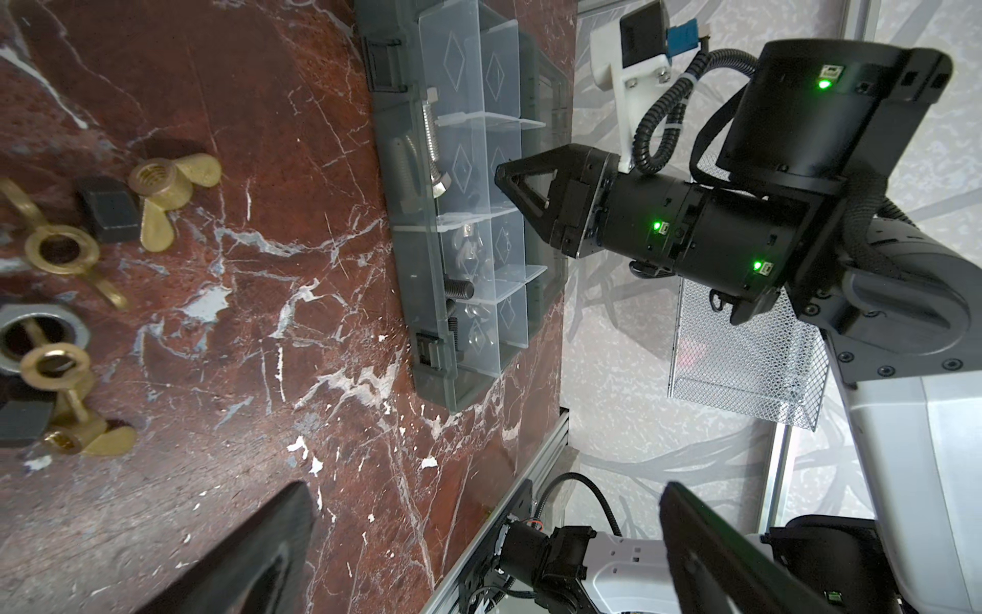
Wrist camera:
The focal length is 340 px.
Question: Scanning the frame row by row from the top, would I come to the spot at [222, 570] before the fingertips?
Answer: no

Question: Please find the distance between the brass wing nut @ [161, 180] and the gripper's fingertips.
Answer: around 17.7cm

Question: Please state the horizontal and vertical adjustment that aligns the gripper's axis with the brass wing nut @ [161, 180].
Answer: left 13.8cm and up 6.7cm

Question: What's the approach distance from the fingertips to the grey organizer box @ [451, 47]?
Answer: around 25.1cm

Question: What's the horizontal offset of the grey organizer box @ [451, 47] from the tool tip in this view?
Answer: left 2.7cm

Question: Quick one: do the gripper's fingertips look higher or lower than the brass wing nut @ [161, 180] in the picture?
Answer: lower

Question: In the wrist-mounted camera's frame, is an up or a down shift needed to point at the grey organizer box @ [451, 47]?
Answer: up

